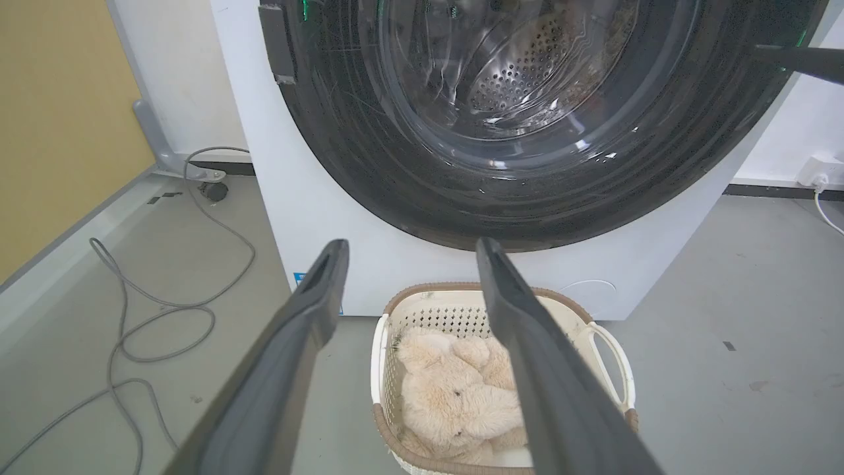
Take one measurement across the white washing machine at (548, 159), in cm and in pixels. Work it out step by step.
Actual size ≈ 60.5 cm
Edge pixels: (252, 159), (743, 159)
Apparent size = 743 − 252 = 491 px
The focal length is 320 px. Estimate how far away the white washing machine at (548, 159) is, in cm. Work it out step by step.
Distance from the camera = focal length × actual size ÷ apparent size = 320 × 60.5 ÷ 491 = 39.4 cm
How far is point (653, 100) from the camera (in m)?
0.349
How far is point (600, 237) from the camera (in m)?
0.469
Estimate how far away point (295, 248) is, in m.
0.481
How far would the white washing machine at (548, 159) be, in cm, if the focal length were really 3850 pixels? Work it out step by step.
Distance from the camera = focal length × actual size ÷ apparent size = 3850 × 60.5 ÷ 491 = 474.4 cm
